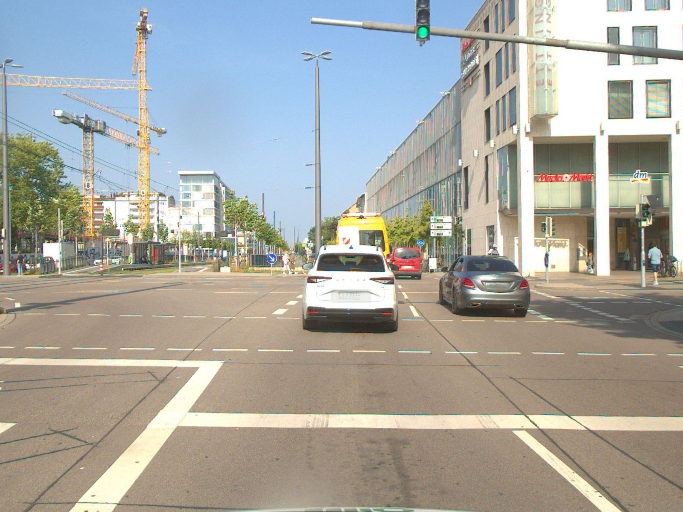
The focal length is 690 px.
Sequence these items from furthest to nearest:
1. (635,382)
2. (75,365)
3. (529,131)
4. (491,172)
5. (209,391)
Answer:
(491,172) > (529,131) > (75,365) > (635,382) > (209,391)

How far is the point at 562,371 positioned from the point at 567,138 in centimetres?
4311

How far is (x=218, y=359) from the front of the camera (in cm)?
967

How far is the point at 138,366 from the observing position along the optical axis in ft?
29.6

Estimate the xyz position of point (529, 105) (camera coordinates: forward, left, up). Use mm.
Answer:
(47936, -13008, 9949)

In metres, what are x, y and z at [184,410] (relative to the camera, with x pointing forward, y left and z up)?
(6.75, 1.54, -1.45)

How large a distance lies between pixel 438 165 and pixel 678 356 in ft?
222

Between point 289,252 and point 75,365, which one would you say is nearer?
point 75,365

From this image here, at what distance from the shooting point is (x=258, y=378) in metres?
8.32

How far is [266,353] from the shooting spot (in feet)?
33.8

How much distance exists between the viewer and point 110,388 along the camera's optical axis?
7.58m

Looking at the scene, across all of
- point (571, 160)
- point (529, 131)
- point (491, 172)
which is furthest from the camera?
point (491, 172)

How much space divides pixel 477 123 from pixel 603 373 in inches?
2055

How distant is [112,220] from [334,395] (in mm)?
70188

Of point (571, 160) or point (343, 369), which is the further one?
point (571, 160)

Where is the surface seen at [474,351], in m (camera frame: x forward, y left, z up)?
(10.79, -2.08, -1.41)

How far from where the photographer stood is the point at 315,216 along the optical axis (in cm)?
4844

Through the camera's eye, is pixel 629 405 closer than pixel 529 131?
Yes

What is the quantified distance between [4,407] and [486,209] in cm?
5257

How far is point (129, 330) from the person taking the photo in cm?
1289

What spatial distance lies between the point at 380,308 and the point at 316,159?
3713 centimetres

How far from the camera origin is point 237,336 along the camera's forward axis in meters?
12.0

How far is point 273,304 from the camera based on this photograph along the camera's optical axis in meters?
19.2
